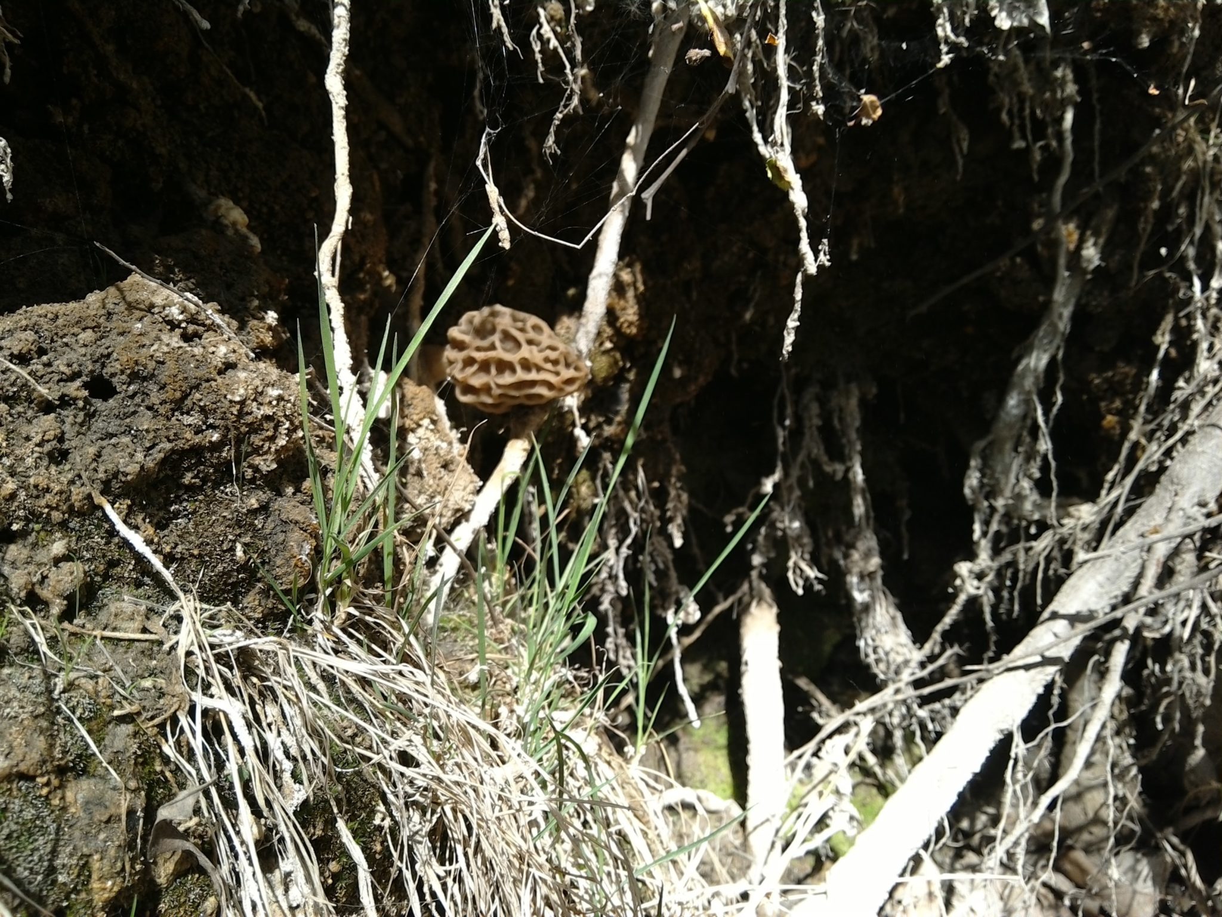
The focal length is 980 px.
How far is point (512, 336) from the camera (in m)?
0.338
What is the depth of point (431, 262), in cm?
36.1
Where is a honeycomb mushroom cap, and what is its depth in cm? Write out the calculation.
Pixel: (510, 361)
Endpoints: (446, 348), (588, 374)
Apparent size = √((588 − 446)² + (374 − 348)²) = 144 px
True size ≈ 5.0 cm
Distance = focal length × true size / apparent size = 980 × 5.0 / 144 = 34.0 cm
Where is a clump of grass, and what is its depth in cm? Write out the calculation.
Pixel: (348, 471)
Endpoints: (334, 603), (488, 229)
Apparent size = √((488 − 334)² + (603 − 229)²) = 404 px
True size ≈ 11.6 cm
Distance = focal length × true size / apparent size = 980 × 11.6 / 404 = 28.1 cm
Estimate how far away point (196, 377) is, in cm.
26.8
